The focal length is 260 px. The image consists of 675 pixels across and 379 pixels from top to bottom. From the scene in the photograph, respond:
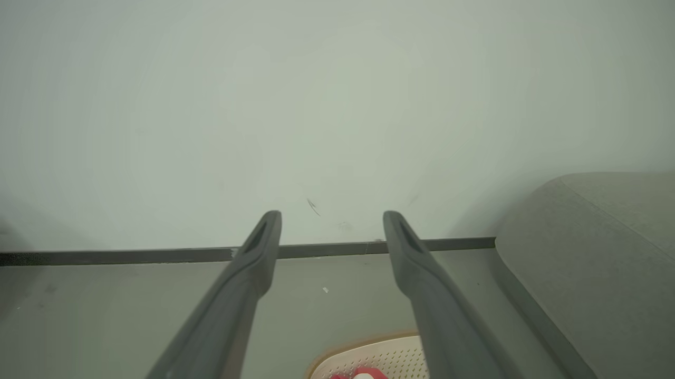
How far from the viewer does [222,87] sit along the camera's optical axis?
1.463 feet

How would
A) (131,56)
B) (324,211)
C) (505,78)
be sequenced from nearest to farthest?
1. (131,56)
2. (505,78)
3. (324,211)

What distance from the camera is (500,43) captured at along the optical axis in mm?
460

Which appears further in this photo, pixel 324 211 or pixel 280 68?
pixel 324 211

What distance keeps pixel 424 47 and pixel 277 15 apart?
0.832ft

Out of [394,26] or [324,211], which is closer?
[394,26]

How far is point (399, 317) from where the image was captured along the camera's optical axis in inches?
22.07

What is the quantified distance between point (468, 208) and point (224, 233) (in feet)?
2.136

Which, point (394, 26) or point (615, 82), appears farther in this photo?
point (615, 82)

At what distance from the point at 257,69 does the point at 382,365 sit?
21.31 inches

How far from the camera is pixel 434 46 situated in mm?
451

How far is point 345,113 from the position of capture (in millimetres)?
505

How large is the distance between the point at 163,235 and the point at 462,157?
74.2 centimetres

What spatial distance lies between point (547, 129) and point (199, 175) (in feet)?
2.565

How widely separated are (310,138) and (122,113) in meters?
0.340

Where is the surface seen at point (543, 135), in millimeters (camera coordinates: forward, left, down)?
(587, -482, -109)

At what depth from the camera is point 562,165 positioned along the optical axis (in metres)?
0.647

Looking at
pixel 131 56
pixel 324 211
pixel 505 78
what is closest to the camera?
pixel 131 56

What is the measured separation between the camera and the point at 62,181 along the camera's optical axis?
0.509 metres

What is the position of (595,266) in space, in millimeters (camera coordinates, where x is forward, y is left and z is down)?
(413, -437, 144)

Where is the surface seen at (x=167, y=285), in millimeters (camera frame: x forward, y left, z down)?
(534, 356, 219)

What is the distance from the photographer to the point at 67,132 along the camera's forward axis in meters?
0.453

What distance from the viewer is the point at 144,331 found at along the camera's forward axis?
1.493 ft
